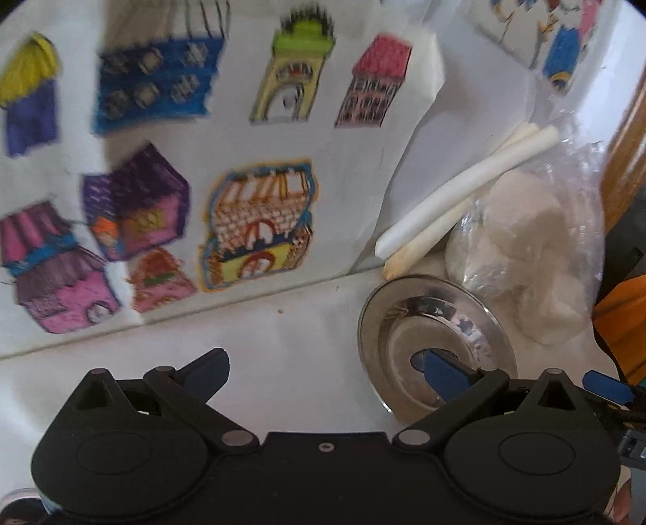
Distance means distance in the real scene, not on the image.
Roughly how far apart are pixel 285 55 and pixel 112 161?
9.4 cm

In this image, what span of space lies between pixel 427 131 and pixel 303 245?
128 millimetres

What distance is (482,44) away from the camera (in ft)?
0.469

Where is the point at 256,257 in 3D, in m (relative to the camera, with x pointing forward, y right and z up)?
(0.210, -0.049, 0.015)

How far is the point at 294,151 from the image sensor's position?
6.34 inches

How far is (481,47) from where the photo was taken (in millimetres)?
144

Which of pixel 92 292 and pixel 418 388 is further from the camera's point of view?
pixel 418 388

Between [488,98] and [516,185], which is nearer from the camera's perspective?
[488,98]

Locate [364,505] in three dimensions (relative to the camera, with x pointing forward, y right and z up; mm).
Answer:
(41, 7, -39)

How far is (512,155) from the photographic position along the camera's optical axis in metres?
0.228

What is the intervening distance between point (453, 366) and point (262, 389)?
0.433 feet

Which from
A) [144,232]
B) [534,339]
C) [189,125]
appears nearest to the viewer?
[189,125]

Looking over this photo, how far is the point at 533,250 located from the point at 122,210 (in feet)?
1.025

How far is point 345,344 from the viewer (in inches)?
9.15

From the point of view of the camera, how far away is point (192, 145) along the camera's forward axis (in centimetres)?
12.6

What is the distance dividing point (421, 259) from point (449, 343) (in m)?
0.094

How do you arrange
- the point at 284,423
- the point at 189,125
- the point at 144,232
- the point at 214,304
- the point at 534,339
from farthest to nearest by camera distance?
1. the point at 534,339
2. the point at 214,304
3. the point at 284,423
4. the point at 144,232
5. the point at 189,125

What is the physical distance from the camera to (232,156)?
14.4 centimetres

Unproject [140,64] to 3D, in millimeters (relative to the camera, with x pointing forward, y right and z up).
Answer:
(81, -75, 87)

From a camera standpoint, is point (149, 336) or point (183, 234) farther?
point (149, 336)

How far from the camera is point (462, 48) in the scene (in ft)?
0.466

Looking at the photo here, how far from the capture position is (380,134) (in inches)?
7.06

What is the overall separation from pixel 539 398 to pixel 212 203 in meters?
0.175
